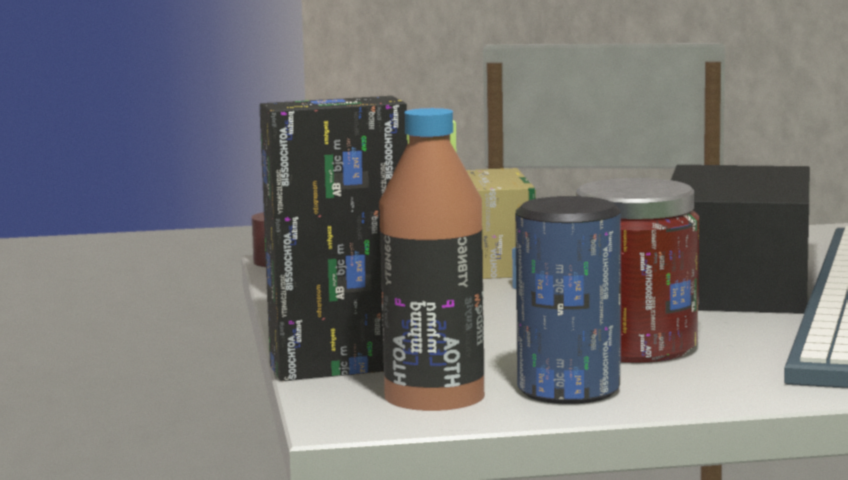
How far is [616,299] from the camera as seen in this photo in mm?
1178

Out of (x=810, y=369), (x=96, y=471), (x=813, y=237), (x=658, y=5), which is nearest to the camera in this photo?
(x=810, y=369)

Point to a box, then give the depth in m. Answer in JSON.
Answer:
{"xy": [751, 236], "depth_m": 1.377}

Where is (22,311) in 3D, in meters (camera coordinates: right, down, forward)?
(-1.063, 0.189, 4.970)

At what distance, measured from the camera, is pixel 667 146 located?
129.65 inches

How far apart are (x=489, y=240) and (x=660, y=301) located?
276 millimetres

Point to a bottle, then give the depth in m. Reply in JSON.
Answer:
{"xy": [432, 273], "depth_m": 1.152}

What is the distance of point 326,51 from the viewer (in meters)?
6.59

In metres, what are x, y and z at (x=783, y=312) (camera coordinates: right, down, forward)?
(0.265, 0.053, 1.384)

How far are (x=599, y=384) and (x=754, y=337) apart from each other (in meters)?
0.19

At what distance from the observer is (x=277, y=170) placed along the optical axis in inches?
47.66

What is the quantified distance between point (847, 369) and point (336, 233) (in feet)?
1.11

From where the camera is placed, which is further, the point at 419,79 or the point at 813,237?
the point at 419,79

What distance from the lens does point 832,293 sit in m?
1.37

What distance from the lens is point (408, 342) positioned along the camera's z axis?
1166mm

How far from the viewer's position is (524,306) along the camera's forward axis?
1178mm

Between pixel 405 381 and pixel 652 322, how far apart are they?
0.611 feet

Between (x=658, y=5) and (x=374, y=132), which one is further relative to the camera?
(x=658, y=5)

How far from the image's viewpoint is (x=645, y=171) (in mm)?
5392
